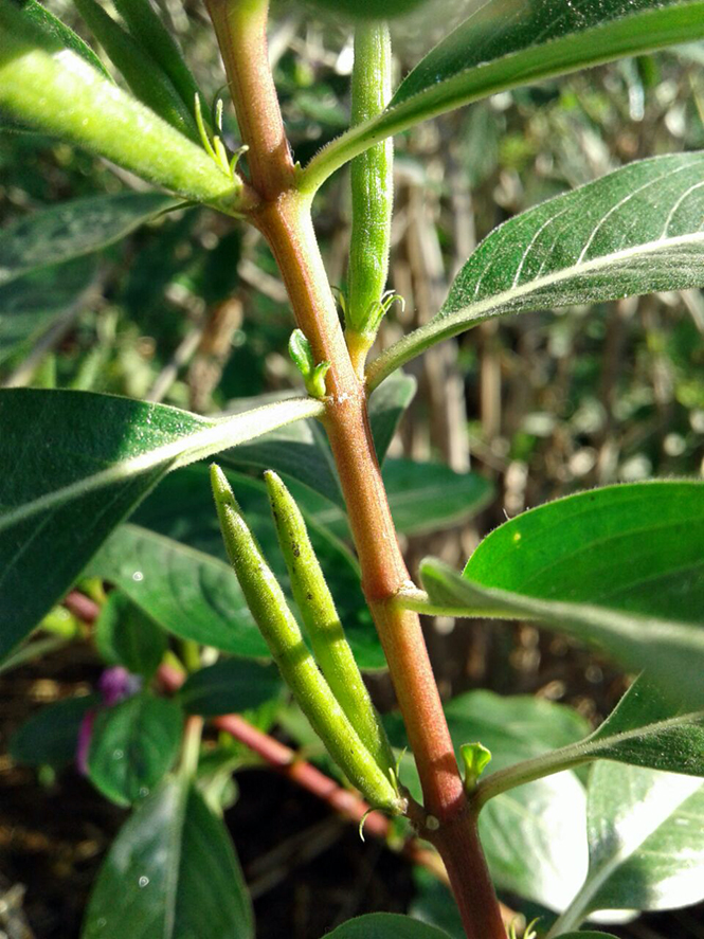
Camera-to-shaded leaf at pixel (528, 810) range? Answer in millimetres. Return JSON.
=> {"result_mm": 150}
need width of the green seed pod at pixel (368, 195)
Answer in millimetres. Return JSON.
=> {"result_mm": 3}
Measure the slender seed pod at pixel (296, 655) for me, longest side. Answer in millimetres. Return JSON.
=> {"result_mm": 28}
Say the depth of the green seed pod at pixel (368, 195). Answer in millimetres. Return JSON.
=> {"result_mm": 103}
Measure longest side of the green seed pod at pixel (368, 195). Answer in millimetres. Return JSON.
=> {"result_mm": 26}
